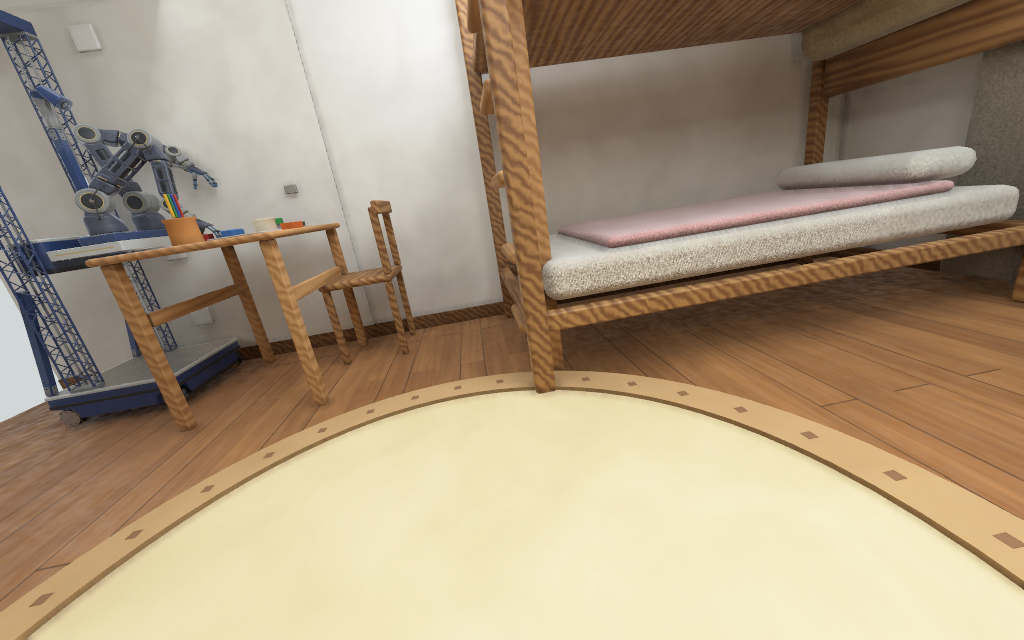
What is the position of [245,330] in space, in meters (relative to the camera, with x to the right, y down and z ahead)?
(-1.787, 0.070, 2.517)

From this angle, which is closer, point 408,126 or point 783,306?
point 783,306

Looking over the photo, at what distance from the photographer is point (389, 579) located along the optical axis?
31.71 inches

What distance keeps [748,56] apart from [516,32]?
203.9cm

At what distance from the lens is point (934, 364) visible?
1.326 metres

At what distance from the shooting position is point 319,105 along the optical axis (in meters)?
2.212

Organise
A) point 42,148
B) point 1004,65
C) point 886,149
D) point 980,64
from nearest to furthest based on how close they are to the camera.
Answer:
1. point 1004,65
2. point 980,64
3. point 42,148
4. point 886,149

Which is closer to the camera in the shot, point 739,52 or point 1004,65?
point 1004,65

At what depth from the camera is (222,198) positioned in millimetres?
2277

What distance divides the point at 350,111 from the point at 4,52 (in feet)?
5.641

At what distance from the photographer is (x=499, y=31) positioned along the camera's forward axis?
109.9cm

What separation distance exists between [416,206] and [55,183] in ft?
6.625

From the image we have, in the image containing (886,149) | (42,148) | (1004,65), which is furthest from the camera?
(886,149)

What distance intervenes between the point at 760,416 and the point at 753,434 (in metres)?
0.078

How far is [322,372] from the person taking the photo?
2.133 metres

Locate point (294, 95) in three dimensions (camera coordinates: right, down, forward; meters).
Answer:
(-1.258, -1.298, 2.170)

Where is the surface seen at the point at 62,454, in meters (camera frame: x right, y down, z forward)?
(-1.984, 0.594, 1.657)

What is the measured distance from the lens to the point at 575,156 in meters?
2.466

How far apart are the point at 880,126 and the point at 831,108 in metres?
0.328

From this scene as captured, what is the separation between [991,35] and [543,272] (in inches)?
87.43

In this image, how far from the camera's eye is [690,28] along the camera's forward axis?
6.513 ft

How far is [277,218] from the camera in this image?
84.07 inches

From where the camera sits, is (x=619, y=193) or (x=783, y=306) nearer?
(x=783, y=306)
